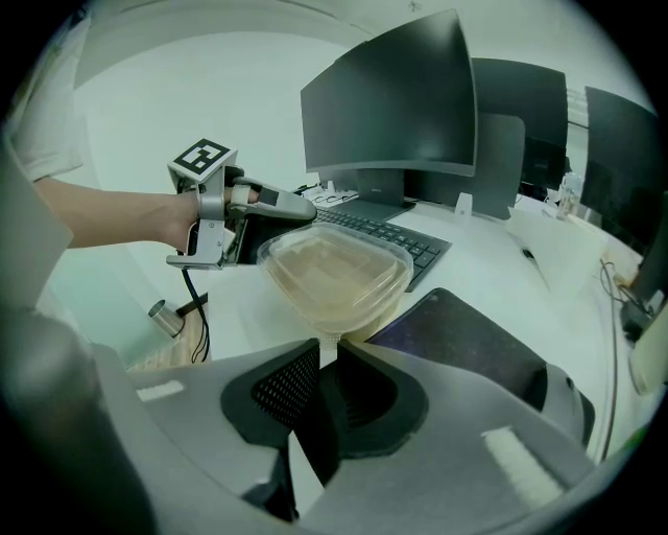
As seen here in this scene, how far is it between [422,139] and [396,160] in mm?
67

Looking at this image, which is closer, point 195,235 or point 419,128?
point 195,235

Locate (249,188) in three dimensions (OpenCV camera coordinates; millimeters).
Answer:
(-102, -95, 168)

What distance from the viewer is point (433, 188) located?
0.38 meters

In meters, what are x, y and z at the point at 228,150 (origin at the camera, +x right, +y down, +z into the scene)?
(-0.127, -0.138, 0.143)

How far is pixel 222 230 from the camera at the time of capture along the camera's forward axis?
0.15 m

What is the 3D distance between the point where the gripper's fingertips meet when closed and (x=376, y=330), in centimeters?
6.7

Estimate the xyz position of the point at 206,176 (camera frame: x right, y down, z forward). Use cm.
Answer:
(-13.5, -9.5, 12.6)

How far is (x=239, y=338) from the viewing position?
6.43 inches

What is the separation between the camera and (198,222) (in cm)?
14.6

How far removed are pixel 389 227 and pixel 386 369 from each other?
0.26 m

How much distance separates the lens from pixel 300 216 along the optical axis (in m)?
0.19

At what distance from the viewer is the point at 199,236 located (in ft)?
0.47

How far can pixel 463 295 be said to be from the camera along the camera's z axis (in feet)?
0.53

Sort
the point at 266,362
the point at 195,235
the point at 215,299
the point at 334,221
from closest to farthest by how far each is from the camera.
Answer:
the point at 266,362, the point at 195,235, the point at 215,299, the point at 334,221

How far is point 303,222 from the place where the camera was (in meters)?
0.20

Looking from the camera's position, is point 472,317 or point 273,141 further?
point 273,141

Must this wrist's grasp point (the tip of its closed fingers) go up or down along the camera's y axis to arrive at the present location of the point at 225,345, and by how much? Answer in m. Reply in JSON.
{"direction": "down", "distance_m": 0.042}

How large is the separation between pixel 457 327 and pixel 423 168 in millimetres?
265

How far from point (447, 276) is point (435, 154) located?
206mm

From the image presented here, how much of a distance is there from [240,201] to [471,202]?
0.48 m

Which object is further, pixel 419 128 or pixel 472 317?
pixel 419 128

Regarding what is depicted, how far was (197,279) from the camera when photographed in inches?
49.36

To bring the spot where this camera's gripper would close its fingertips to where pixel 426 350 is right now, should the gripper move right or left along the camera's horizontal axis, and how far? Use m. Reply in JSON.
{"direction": "right", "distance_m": 0.090}

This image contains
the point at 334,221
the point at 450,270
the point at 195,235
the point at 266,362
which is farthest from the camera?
the point at 334,221

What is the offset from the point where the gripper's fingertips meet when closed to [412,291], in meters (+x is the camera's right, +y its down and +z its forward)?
(0.102, -0.023, 0.072)

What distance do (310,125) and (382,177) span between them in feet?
0.99
